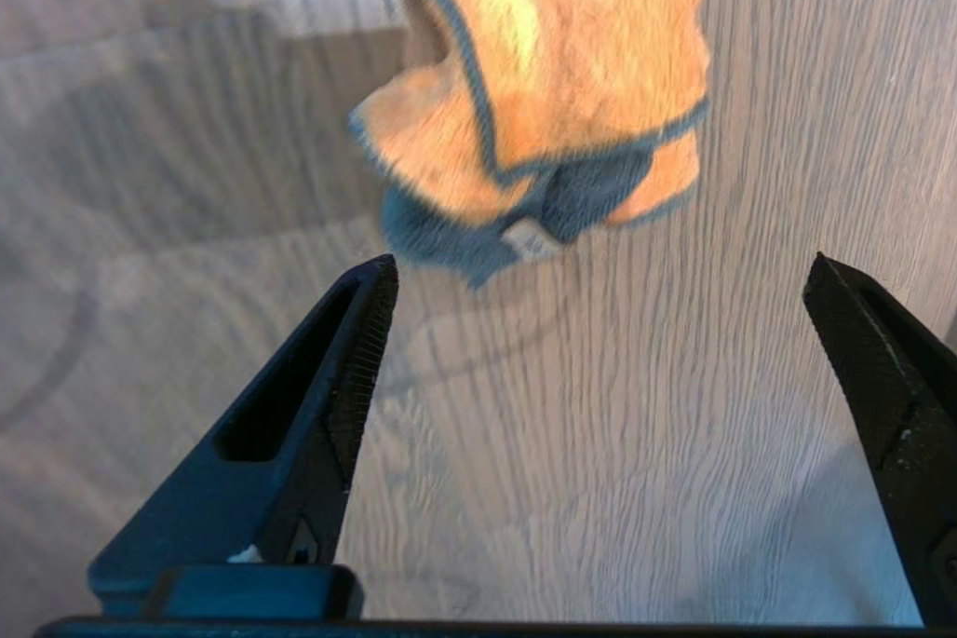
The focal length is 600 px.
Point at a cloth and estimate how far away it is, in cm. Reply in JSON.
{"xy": [525, 138], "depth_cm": 17.7}
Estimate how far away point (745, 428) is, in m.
0.39
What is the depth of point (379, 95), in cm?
19.0
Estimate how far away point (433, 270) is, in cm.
24.7
